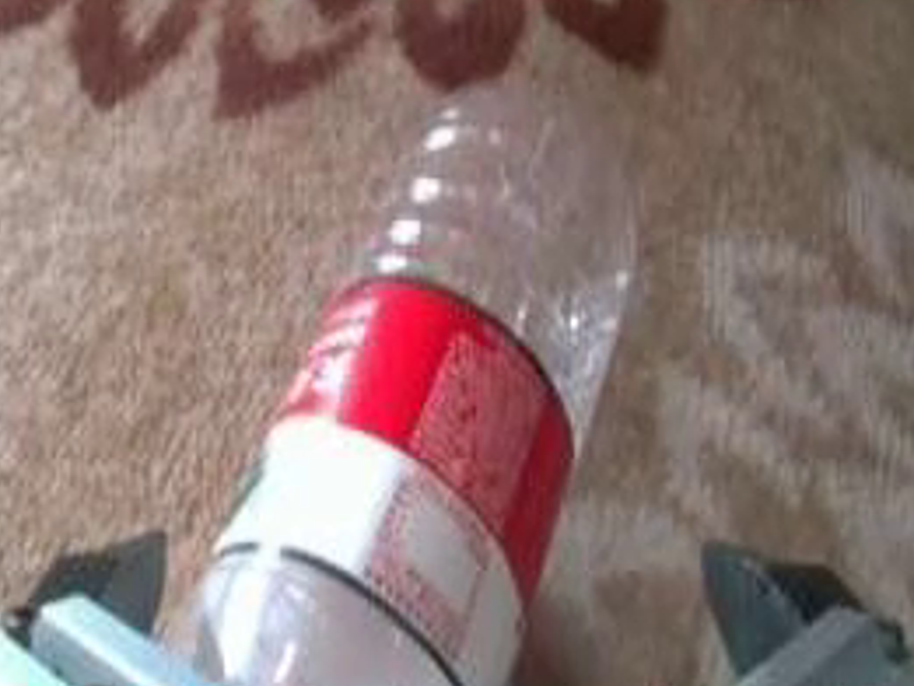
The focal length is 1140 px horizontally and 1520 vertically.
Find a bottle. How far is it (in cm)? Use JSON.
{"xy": [383, 547], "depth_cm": 21.1}
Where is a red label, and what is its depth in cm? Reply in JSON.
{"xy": [414, 369], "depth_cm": 23.2}
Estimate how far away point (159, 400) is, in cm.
30.7
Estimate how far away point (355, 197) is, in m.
0.35
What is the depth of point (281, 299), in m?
0.33
